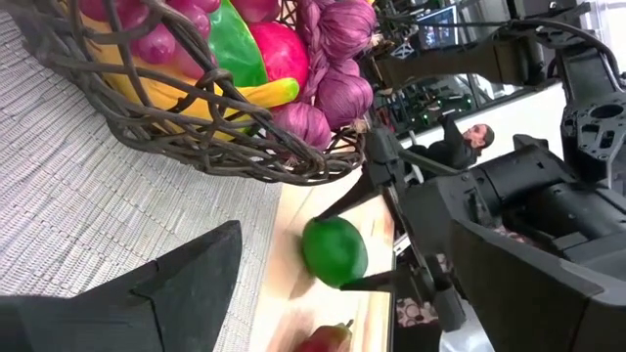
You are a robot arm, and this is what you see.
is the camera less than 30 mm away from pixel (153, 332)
No.
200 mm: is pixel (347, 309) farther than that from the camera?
Yes.
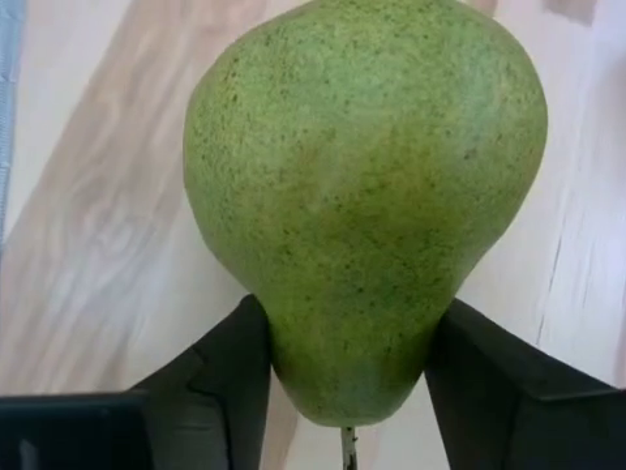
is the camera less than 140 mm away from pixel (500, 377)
Yes.
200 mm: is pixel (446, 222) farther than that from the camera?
No.
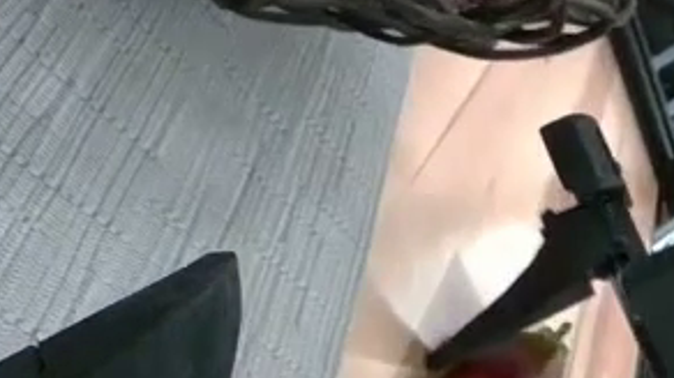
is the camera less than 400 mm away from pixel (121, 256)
Yes.
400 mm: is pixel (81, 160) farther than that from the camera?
No.
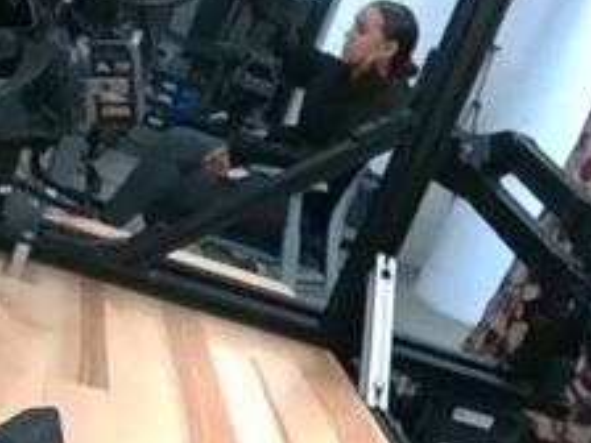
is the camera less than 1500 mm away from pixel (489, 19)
Yes.
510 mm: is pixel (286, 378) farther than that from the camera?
Yes.
